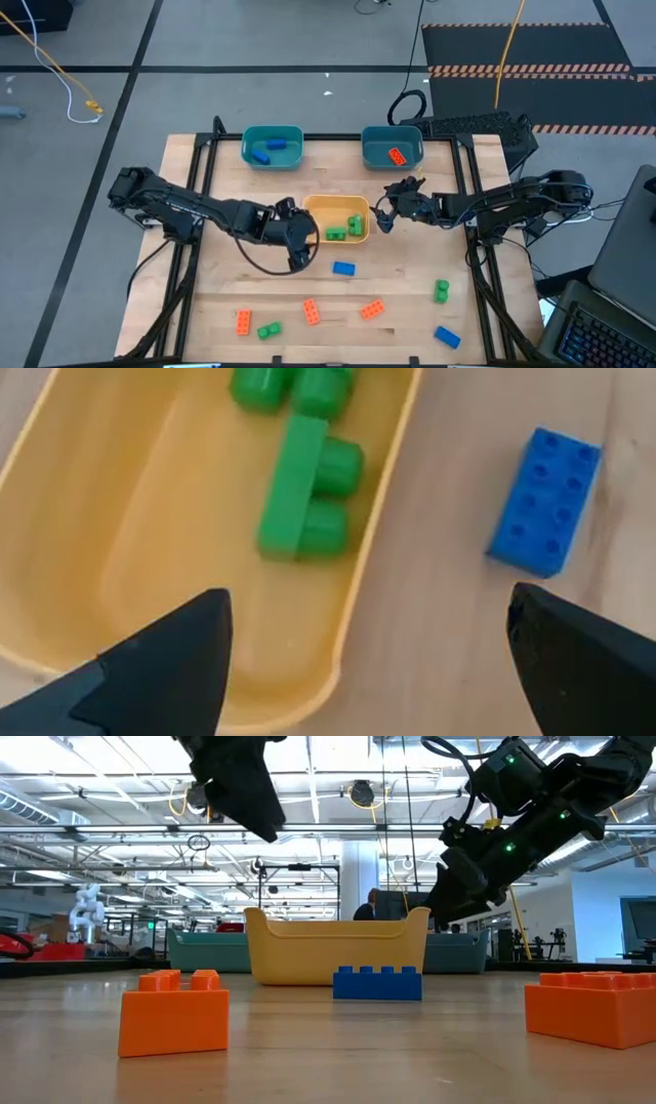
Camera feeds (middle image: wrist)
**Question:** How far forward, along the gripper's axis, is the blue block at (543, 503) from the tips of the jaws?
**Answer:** 14.7 centimetres

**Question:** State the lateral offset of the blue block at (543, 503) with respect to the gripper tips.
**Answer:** 9.4 centimetres to the right

